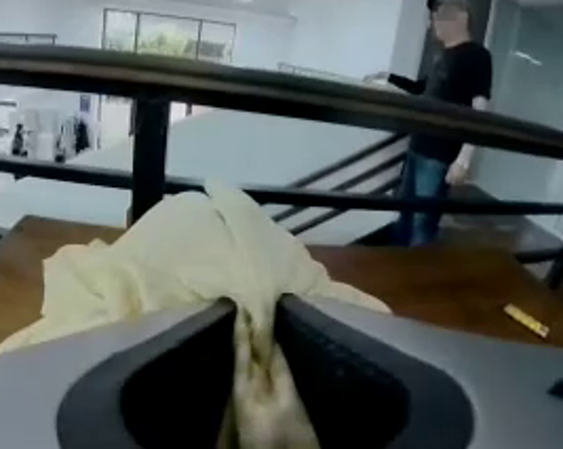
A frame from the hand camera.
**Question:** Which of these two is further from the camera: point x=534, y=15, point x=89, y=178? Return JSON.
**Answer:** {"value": "point x=534, y=15"}

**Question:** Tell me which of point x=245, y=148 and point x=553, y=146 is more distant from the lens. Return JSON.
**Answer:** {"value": "point x=245, y=148"}

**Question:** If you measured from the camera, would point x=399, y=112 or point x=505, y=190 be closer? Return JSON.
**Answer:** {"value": "point x=399, y=112"}

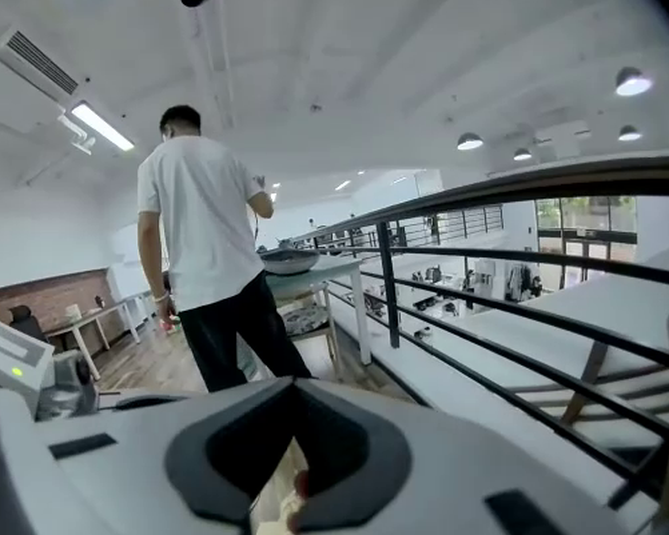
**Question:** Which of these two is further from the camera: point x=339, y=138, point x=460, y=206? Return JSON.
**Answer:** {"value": "point x=339, y=138"}

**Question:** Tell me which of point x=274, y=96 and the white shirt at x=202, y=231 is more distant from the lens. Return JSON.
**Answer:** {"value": "point x=274, y=96"}

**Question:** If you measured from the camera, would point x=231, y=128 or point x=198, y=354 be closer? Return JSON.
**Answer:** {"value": "point x=198, y=354"}

